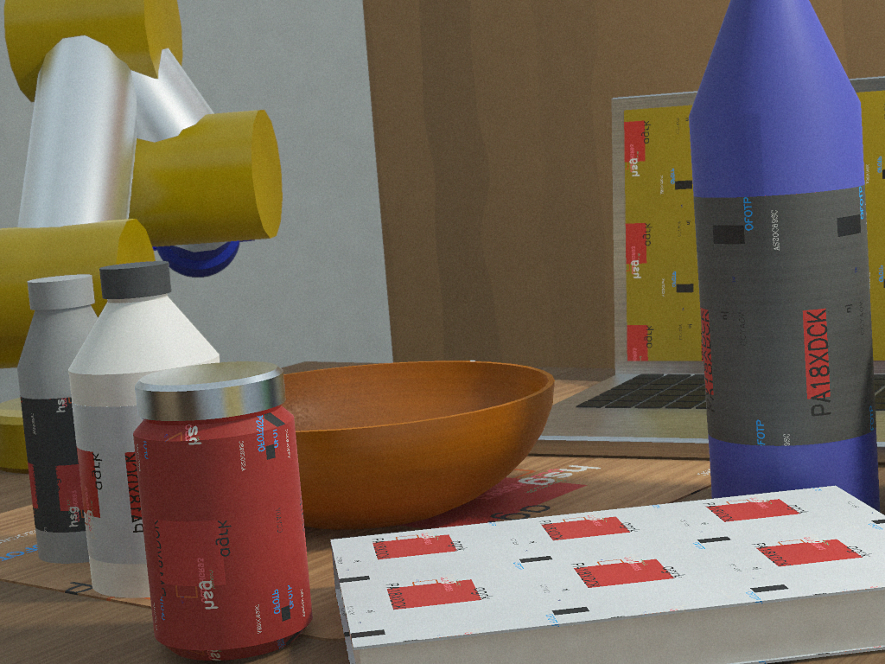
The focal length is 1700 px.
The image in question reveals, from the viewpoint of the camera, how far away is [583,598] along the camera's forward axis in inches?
23.69

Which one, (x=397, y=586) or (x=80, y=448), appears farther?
(x=80, y=448)

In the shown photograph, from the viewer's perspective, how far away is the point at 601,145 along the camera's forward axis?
138.0cm

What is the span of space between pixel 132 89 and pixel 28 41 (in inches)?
2.95

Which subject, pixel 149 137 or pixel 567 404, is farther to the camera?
pixel 149 137

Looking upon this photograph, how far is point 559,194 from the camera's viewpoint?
1.410 metres

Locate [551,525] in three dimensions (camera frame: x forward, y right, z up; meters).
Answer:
(0.709, 0.046, -0.080)

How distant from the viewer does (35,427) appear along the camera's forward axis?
79.6 centimetres

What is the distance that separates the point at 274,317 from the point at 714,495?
113.03 inches

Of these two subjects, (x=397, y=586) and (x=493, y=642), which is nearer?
(x=493, y=642)

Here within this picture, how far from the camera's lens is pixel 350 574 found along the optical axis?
658 millimetres

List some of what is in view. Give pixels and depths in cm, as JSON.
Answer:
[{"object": "bowl", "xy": [413, 452], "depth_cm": 76.7}]

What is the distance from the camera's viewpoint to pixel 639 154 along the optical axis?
3.718 ft

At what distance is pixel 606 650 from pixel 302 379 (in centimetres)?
39.3

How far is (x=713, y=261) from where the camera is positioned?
757 millimetres

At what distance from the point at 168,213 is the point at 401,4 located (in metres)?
0.427

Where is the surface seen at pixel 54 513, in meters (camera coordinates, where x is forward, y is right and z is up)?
(0.799, -0.182, -0.085)

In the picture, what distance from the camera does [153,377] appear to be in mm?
647
